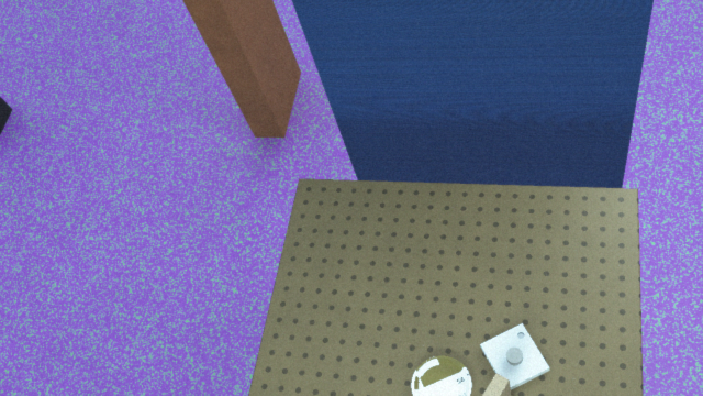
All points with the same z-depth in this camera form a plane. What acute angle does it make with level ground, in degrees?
34 degrees

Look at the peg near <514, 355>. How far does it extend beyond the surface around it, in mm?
10 mm

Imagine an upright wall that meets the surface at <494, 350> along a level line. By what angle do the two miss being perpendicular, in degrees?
0 degrees

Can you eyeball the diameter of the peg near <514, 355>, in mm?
22 mm

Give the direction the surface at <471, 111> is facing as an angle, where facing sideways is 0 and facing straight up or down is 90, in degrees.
0 degrees

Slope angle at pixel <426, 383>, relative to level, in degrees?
0 degrees

